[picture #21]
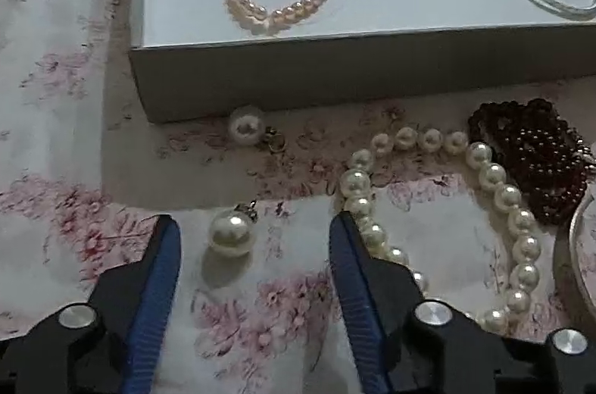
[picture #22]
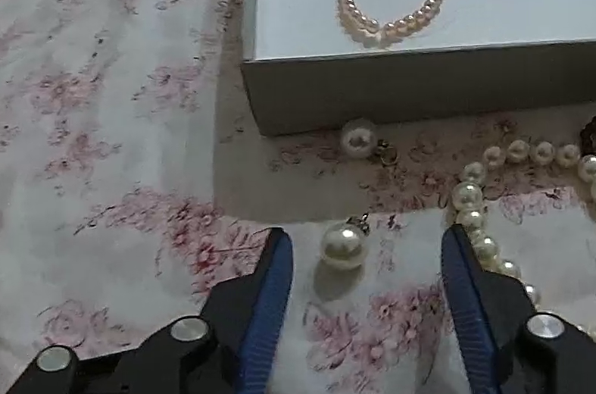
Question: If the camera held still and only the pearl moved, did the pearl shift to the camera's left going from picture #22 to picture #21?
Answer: yes

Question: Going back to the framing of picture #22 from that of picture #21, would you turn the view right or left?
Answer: left

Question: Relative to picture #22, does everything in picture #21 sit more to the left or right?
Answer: left

